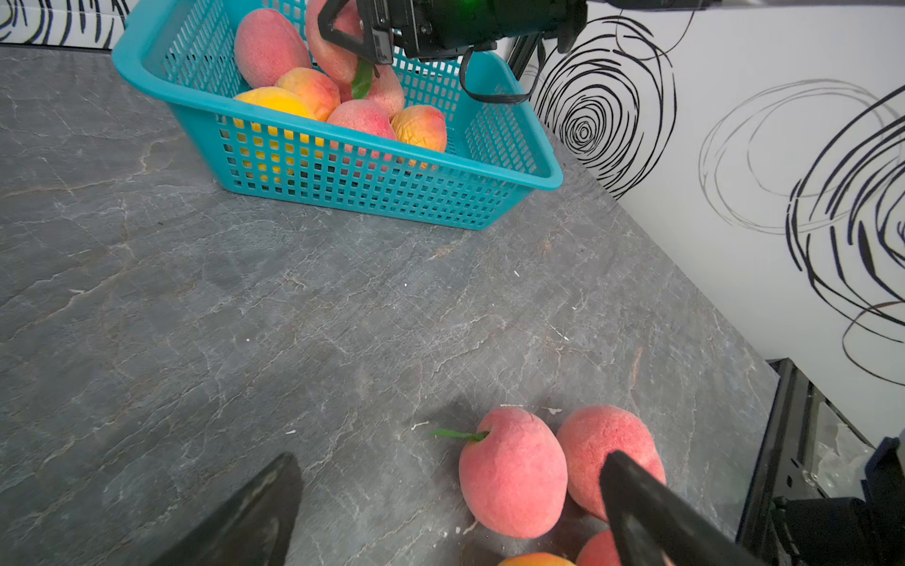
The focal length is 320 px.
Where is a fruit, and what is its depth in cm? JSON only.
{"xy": [514, 478], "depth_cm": 19.1}
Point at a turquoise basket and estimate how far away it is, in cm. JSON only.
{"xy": [278, 156], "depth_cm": 26.1}
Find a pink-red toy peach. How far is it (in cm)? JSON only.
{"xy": [268, 48], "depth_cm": 32.4}
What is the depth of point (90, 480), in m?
0.17
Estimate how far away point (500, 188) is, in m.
0.32
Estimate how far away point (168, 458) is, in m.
0.19
